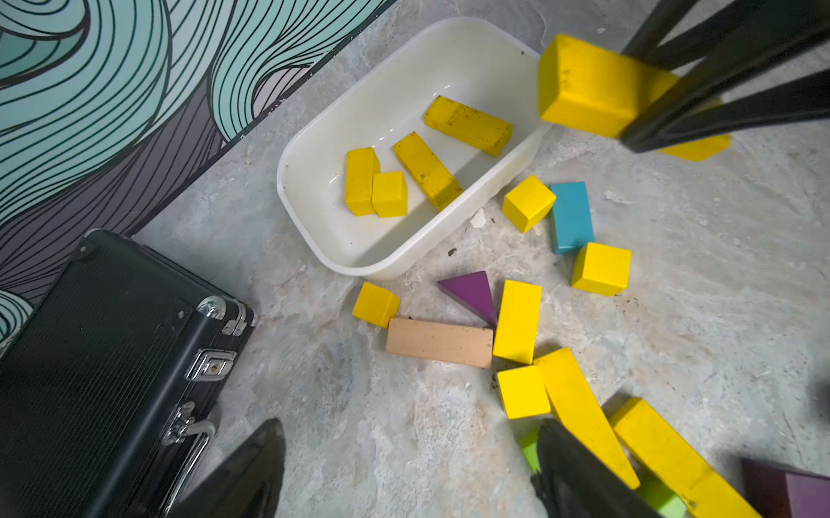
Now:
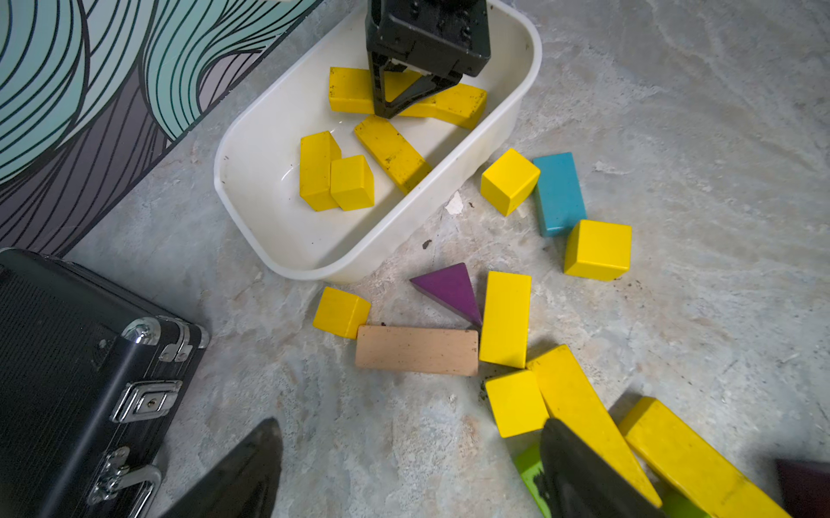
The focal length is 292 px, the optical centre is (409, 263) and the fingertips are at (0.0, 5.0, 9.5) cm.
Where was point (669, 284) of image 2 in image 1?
[663, 303]
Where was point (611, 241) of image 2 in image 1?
[613, 262]
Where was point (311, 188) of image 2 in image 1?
[355, 196]
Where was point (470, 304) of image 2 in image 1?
[487, 307]
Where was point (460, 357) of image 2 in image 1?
[476, 351]
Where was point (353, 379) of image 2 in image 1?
[382, 363]
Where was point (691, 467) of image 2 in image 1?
[667, 456]
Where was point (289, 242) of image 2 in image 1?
[332, 241]
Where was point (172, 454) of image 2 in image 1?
[223, 414]
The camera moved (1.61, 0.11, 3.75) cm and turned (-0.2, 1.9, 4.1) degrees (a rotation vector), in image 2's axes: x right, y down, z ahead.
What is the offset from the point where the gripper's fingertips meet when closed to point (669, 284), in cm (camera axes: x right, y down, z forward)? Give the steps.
Match in image 1: (663, 303)
Lens distortion: small
Corrected for the turn = (663, 303) rotated by (0.2, -1.9, -4.1) degrees = (648, 283)
Disparity in x = 648 - 669 = -21 px
Pixels from centre = 648 - 409 = 239 px
Depth = (focal length * move right - pixels from centre * move ahead) / disparity = (292 * 1.61 - 239 * 3.75) / (-21) = (470.12 - 896.25) / (-21) = -426.13 / (-21) = 20.3 cm
Right of the camera ≈ 18.2 cm
Down from the camera ≈ 1.3 cm
From the fingertips = (right, down, depth) - fingertips = (18.2, 1.3, 20.3) - (0.0, 5.0, 9.5) = (18.2, -3.7, 10.8) cm
Between the fingers? no
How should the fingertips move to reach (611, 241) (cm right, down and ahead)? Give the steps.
Match in image 1: (613, 262)
Lens distortion: small
Corrected for the turn = (613, 262) rotated by (0.2, -1.9, -4.1) degrees = (598, 247)
Disparity in x = 598 - 611 = -13 px
Pixels from centre = 598 - 409 = 189 px
Depth = (focal length * move right - pixels from centre * move ahead) / disparity = (292 * 1.61 - 189 * 3.75) / (-13) = (470.12 - 708.75) / (-13) = -238.63 / (-13) = 18.4 cm
Right of the camera = (x - centre x) * depth / focal length = (611 - 409) * 18.4 / 292 = 12.7 cm
Down from the camera = (y - centre y) * depth / focal length = (241 - 263) * 18.4 / 292 = -1.4 cm
From the fingertips = (right, down, depth) - fingertips = (12.7, -1.4, 18.4) - (0.0, 5.0, 9.5) = (12.7, -6.4, 8.9) cm
Between the fingers? no
